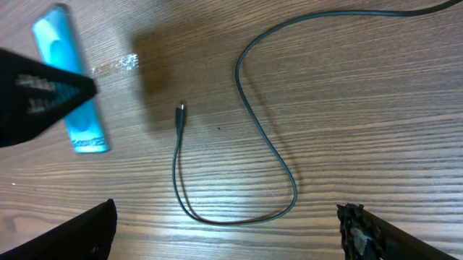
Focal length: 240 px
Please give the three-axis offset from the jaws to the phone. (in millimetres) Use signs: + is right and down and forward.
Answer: [-173, -67, 173]
